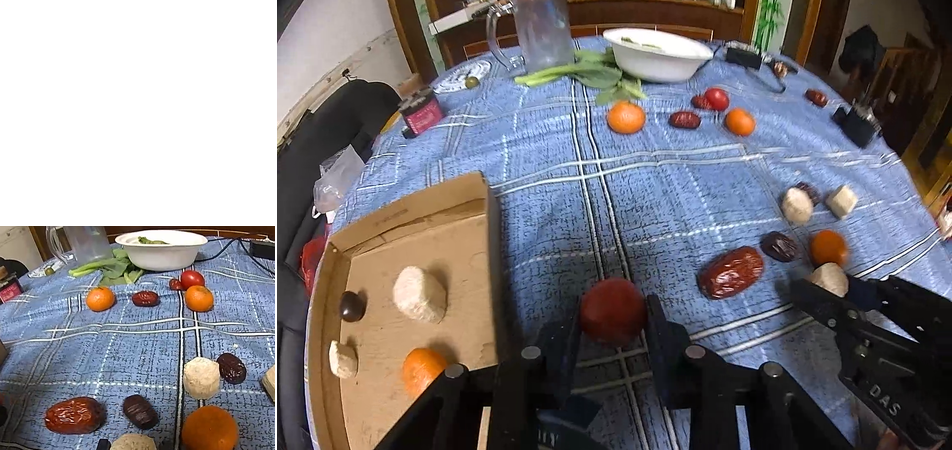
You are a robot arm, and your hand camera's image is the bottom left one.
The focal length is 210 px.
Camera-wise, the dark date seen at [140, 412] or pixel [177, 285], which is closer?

the dark date seen at [140, 412]

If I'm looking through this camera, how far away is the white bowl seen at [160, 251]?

297 mm

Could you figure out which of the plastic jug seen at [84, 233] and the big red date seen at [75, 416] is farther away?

the plastic jug

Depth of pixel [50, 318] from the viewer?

294 mm

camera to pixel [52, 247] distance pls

409 mm

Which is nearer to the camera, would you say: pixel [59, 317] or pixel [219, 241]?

pixel [59, 317]

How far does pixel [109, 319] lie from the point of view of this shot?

253 mm

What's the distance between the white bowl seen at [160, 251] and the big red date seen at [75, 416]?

257 mm

